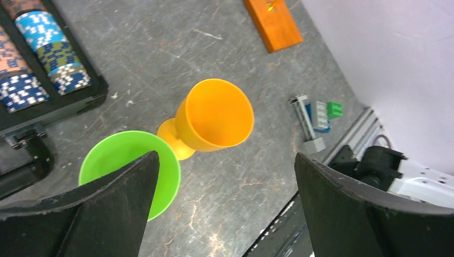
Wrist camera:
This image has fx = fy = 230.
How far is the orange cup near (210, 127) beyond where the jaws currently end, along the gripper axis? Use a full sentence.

The forward distance from the fingertips along the gripper's pointing direction to the orange cup near (210, 127) is 13.4 centimetres.

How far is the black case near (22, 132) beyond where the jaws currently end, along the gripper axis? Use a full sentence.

The forward distance from the fingertips along the gripper's pointing direction to the black case is 8.5 centimetres.

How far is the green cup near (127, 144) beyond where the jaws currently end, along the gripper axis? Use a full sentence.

The forward distance from the fingertips along the gripper's pointing direction to the green cup near (127, 144) is 5.5 centimetres.

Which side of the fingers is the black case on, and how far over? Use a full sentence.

For the fingers to line up with the black case, the hand should shift 23.6 centimetres to the left.

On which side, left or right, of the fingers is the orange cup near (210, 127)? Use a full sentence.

The orange cup near (210, 127) lies to the gripper's left.

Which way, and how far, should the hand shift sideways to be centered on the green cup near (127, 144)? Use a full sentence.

The lateral shift required before the jaws line up with the green cup near (127, 144) is 10.1 centimetres to the left.

